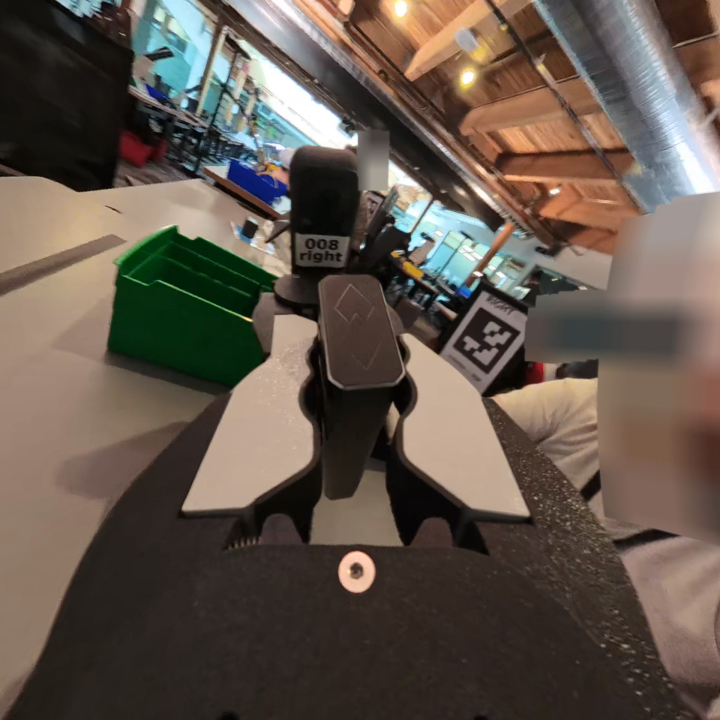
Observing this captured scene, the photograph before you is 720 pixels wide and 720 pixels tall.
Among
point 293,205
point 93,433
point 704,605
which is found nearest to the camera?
point 293,205

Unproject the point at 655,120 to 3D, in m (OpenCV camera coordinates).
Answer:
(2.113, -1.716, 2.161)

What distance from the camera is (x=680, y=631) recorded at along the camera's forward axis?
0.291m

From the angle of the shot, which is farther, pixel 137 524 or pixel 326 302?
pixel 326 302

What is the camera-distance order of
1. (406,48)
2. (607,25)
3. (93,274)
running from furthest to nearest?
(406,48)
(607,25)
(93,274)

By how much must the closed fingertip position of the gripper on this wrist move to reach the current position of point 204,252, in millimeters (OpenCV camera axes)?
(-239, -158, 324)

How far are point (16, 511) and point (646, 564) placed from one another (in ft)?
1.832

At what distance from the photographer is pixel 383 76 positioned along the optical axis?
489.9 centimetres

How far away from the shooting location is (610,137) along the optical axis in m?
3.686

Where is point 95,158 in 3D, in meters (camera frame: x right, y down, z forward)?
(-0.998, -0.760, 1.141)

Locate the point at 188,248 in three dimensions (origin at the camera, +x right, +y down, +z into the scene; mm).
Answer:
(-260, -170, 458)

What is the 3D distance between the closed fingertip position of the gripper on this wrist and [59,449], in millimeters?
248

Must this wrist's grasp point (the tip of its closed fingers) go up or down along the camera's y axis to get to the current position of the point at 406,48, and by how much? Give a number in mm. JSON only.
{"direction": "up", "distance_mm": 4826}

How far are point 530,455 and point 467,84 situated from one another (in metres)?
6.414

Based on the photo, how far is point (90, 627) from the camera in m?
0.046

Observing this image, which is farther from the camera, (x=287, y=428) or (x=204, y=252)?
(x=204, y=252)

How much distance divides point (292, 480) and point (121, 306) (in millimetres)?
327

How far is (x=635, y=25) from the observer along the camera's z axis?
1.777 meters

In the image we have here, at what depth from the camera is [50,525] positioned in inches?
7.42

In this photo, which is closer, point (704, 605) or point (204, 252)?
point (704, 605)

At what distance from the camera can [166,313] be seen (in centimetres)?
30.8

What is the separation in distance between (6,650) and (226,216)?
1378mm

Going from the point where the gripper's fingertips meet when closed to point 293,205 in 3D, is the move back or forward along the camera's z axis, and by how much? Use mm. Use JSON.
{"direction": "forward", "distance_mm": 49}

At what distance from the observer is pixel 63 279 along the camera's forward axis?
0.371 m

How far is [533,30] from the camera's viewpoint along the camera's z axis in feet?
10.129

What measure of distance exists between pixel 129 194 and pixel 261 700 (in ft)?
3.711

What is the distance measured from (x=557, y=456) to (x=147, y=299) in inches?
22.51
